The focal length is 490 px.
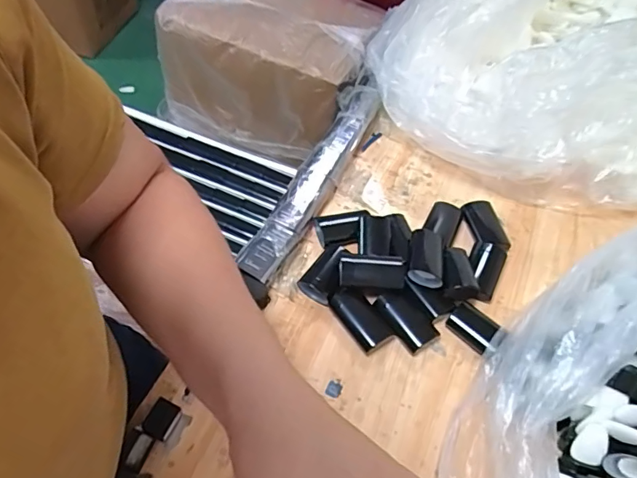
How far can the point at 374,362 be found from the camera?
434mm

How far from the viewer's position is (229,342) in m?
0.241

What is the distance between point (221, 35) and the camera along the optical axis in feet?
3.976

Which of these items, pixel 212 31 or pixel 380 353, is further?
pixel 212 31

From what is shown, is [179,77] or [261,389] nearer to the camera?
[261,389]

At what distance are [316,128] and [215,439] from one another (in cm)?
97.0

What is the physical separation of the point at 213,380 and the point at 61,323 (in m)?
0.077

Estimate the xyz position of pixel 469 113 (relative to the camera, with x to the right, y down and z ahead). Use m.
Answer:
(0.157, -0.130, 0.514)

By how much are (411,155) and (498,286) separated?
194 millimetres

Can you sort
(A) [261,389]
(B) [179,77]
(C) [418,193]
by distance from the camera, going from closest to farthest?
(A) [261,389] < (C) [418,193] < (B) [179,77]

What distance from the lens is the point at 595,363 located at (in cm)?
36.6

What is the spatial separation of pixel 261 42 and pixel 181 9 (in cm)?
24.0

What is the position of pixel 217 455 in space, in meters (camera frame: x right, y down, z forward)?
(-0.077, 0.166, 0.377)

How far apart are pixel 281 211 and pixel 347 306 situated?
119 millimetres

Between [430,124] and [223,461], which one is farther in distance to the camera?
[430,124]

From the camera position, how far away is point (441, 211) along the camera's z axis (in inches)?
21.23

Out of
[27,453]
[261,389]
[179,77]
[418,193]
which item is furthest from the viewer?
[179,77]

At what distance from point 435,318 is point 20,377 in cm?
35.1

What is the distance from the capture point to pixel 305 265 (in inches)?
19.31

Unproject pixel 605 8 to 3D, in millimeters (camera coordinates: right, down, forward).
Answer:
(419, -336, 725)

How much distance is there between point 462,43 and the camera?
23.96 inches

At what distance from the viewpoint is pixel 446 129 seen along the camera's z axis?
20.71 inches

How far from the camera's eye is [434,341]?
450 millimetres
